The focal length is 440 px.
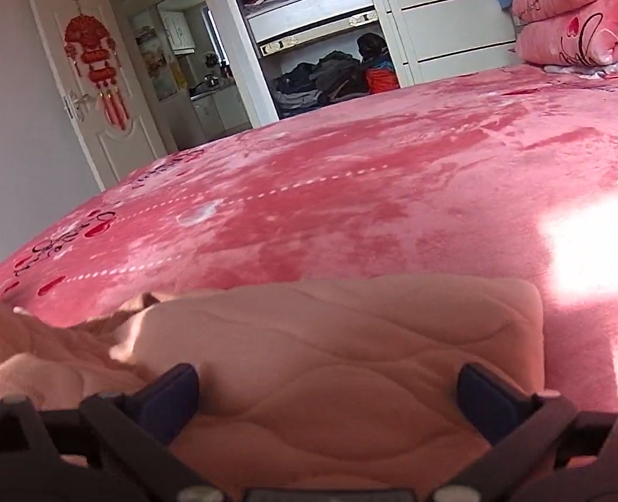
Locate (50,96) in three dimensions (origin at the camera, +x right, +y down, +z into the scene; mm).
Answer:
(-1442, -868, 2014)

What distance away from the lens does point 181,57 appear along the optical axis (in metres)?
3.627

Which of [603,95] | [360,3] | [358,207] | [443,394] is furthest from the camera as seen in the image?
[360,3]

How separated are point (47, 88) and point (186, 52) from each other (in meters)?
1.904

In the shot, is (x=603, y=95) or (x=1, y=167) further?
(x=1, y=167)

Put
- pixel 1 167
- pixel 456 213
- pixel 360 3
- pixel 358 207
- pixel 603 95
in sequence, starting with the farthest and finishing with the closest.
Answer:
1. pixel 360 3
2. pixel 1 167
3. pixel 603 95
4. pixel 358 207
5. pixel 456 213

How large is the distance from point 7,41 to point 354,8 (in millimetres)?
1875

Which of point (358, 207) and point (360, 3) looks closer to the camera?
point (358, 207)

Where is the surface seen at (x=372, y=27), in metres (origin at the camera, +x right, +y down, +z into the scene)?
(0.320, -1.187, 2.088)

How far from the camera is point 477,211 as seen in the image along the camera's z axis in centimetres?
33.9

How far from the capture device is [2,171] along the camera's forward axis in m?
1.702

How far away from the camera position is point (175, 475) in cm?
6.1

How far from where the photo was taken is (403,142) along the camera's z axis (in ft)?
1.909

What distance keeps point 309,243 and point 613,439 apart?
0.334 meters

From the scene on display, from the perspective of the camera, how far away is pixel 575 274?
22.9 centimetres

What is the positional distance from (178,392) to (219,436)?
21mm

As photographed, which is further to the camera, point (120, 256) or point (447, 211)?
point (120, 256)

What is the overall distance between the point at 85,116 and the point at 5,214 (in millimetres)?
793

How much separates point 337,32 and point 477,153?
194.6 centimetres

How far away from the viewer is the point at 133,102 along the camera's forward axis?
2.579 meters

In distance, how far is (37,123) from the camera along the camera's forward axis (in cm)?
191.9

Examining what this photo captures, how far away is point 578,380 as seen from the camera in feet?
0.547

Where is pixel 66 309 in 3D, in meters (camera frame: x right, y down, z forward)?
(-0.286, 0.066, 0.454)
